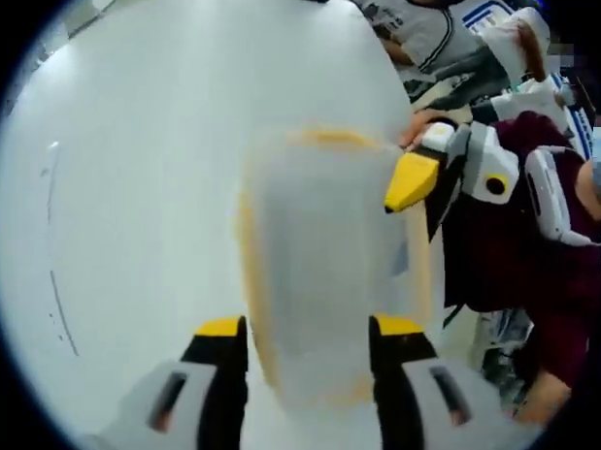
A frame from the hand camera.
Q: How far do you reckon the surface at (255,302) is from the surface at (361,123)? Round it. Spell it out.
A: twenty-five centimetres
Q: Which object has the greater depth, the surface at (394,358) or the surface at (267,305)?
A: the surface at (267,305)
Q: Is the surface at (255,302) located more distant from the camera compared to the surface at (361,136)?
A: no
